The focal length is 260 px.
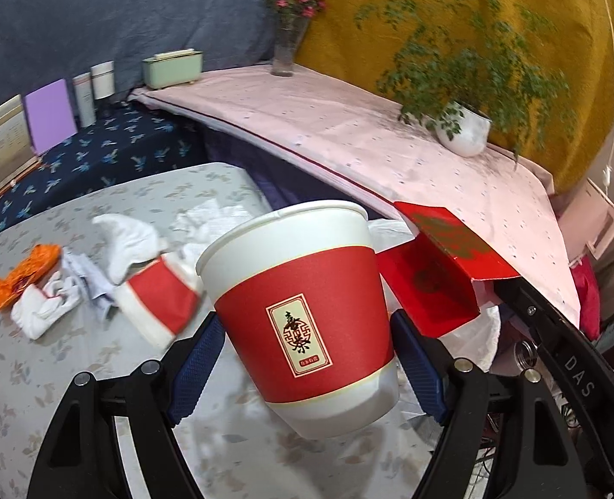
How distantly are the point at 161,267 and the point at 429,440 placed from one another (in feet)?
1.050

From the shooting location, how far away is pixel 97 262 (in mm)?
258

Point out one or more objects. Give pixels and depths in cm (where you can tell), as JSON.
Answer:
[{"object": "green box", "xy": [171, 68], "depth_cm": 60.5}, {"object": "grey floral table", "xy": [25, 392]}, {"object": "orange wrapper", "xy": [25, 276]}, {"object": "crushed red-and-white cup", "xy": [158, 302], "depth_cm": 21.6}, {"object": "red-and-white paper cup", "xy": [304, 306], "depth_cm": 8.7}]

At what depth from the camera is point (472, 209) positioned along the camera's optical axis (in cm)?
42.3

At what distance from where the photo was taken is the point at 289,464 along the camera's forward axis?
0.166 metres

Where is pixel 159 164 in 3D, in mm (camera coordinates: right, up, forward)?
(-421, 240, 638)

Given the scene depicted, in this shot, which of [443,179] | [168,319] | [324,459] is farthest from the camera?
[443,179]

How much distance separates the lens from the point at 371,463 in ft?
0.562

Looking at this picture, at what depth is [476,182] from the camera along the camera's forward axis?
0.516 m

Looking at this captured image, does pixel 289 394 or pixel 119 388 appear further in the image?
pixel 289 394

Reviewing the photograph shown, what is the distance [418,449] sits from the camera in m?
0.181

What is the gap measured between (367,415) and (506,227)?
0.504 metres

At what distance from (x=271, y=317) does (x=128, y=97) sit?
3.403ft

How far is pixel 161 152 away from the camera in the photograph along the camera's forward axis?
2.045 ft

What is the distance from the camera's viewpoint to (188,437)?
0.165 m

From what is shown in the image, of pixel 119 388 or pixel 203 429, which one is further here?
pixel 203 429

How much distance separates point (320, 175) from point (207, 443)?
16.18 inches

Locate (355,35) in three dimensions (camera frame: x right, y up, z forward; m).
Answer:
(0.192, 0.835, 0.767)
